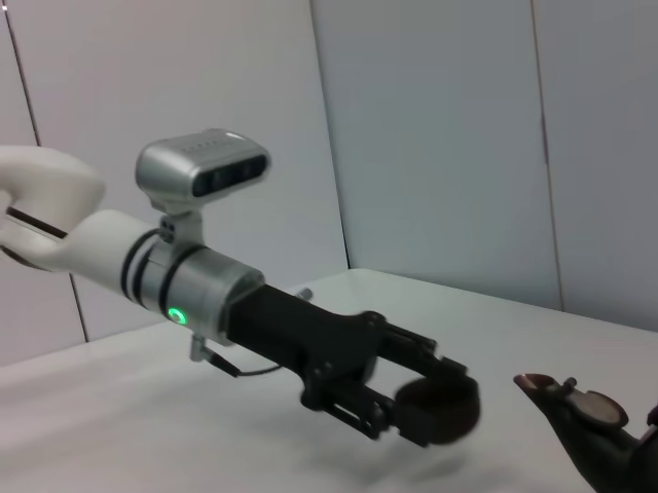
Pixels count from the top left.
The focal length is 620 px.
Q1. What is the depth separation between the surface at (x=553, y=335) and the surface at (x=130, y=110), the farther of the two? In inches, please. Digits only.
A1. 8.0

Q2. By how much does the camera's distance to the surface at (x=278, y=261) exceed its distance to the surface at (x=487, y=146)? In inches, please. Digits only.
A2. 8.9

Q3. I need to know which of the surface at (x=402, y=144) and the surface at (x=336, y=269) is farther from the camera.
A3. surface at (x=336, y=269)

